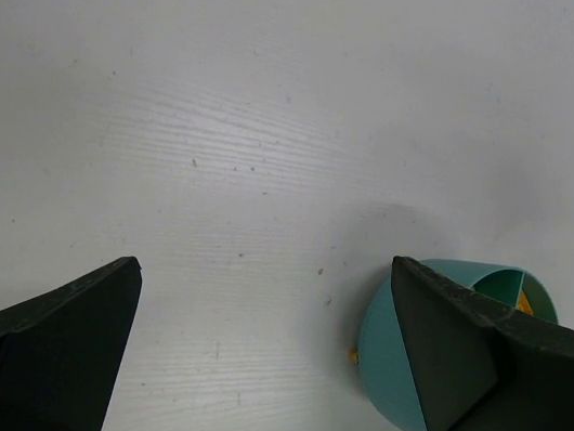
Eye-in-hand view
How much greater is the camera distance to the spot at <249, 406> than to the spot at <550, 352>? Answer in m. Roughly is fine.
0.25 m
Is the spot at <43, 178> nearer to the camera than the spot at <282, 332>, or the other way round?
the spot at <43, 178>
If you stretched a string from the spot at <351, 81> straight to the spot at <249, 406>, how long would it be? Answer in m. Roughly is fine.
0.27 m
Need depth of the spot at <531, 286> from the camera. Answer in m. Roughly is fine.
0.33 m
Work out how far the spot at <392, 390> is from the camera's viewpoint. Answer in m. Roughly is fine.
0.30 m
